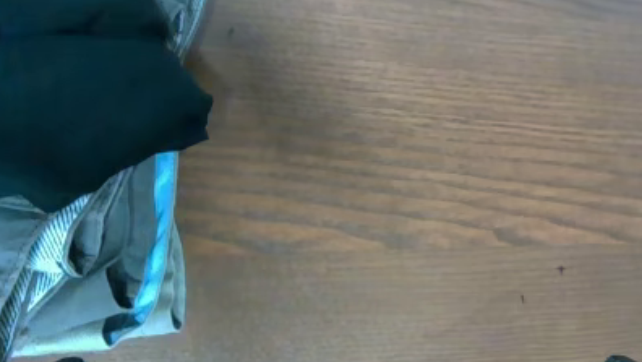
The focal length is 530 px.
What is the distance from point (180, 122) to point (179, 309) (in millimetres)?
114

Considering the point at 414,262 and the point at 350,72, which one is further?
the point at 350,72

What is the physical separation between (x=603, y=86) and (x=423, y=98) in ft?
0.515

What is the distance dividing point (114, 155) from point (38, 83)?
38 millimetres

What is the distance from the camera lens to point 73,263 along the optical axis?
253mm

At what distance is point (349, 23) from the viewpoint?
1.270 ft

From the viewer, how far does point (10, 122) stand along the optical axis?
192 mm

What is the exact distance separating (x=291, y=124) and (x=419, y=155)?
0.298 feet

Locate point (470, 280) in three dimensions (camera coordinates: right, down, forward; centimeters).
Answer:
(10.0, 6.6, 34.5)

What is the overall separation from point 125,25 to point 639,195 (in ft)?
1.216

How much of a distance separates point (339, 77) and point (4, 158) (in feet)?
0.759

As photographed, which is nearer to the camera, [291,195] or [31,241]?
[31,241]

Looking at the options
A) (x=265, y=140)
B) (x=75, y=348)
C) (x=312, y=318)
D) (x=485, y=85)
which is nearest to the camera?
(x=75, y=348)

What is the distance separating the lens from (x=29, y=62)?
20.3 cm

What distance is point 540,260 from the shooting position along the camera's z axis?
35.8 cm

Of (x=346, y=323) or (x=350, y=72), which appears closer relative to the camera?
(x=346, y=323)

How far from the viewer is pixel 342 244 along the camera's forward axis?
33.7cm

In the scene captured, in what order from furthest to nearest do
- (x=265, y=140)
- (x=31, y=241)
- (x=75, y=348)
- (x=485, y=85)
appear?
1. (x=485, y=85)
2. (x=265, y=140)
3. (x=75, y=348)
4. (x=31, y=241)

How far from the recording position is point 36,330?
25.2 centimetres

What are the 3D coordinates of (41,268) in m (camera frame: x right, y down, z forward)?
(-0.127, 0.040, 0.244)

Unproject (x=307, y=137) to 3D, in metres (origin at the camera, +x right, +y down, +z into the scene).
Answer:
(-0.009, -0.029, 0.354)

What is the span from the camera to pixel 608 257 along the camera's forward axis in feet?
1.209

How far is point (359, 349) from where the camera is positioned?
31.8 cm
